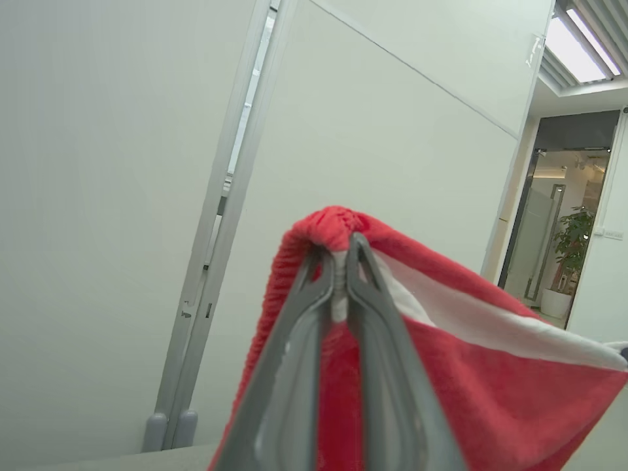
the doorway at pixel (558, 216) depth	336.6 cm
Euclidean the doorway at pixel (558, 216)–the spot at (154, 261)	407.5 cm
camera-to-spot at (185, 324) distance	73.9 cm
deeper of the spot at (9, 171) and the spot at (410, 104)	the spot at (410, 104)
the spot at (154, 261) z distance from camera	68.5 cm
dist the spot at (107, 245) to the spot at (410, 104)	84.6 cm
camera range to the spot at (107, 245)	64.0 cm
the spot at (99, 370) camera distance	67.4 cm
